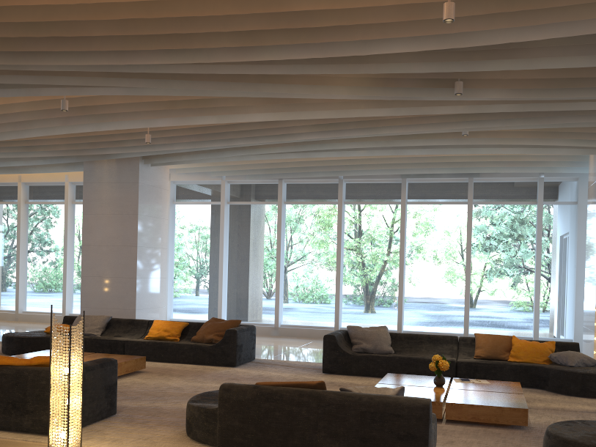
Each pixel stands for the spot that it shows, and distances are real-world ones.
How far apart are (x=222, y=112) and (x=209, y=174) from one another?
6253 millimetres

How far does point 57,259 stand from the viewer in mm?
16386

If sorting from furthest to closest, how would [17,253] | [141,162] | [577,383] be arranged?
[17,253]
[141,162]
[577,383]

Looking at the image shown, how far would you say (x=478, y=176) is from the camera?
13.4m

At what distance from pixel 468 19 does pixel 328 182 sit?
8958 millimetres

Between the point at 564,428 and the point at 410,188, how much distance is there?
31.3 feet

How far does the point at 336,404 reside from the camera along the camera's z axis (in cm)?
481

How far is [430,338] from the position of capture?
9547mm

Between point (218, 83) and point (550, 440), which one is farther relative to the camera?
point (218, 83)

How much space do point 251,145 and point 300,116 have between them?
2111mm

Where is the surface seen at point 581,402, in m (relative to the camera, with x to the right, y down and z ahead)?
(3.40, 2.14, 7.58)

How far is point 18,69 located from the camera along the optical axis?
6.93 m

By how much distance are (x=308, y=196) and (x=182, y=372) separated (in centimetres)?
653

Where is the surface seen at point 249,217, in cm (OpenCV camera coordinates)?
(-111, -14, 1504)

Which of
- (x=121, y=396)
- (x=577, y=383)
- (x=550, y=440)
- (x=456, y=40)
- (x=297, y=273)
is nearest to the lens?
(x=550, y=440)

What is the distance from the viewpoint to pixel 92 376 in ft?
19.5

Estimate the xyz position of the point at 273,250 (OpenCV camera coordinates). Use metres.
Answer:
(-0.55, 0.61, 14.82)

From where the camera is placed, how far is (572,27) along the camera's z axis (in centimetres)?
546

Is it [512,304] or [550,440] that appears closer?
[550,440]

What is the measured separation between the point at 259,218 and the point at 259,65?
27.3 ft

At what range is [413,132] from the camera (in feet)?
30.9

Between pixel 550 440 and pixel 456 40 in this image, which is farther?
pixel 456 40

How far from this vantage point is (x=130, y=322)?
35.9 ft
